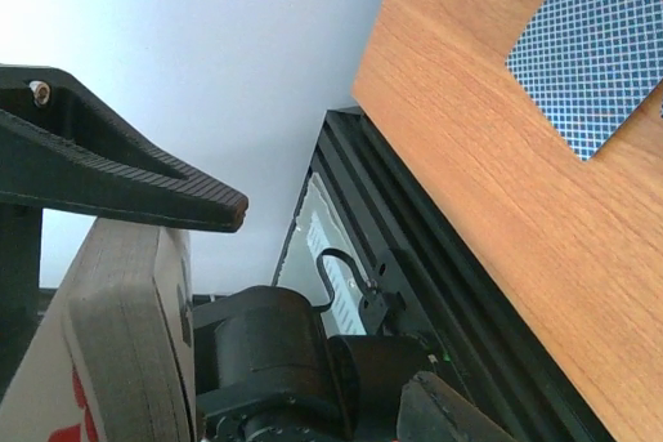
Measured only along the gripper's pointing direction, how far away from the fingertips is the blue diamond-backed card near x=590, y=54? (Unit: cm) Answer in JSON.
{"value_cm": 16.1}

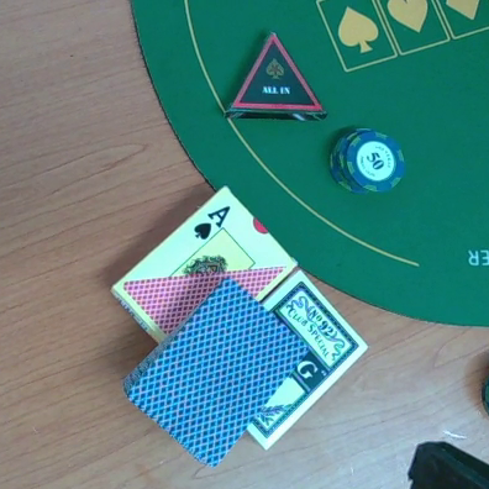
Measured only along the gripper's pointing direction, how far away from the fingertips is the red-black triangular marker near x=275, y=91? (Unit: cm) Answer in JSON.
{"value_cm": 26.6}

